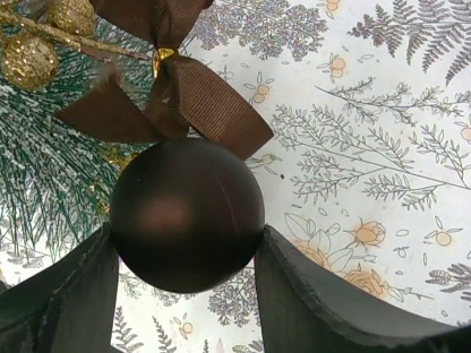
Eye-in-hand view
<question>Would a finger opening of 3 cm be wide enough for the dark brown bauble near 188,209? (yes/no)</question>
<answer>No</answer>
<question>Relative to the dark brown bauble near 188,209, is the brown ribbon bow near 188,96 up or down in the image?</question>
<answer>Up</answer>
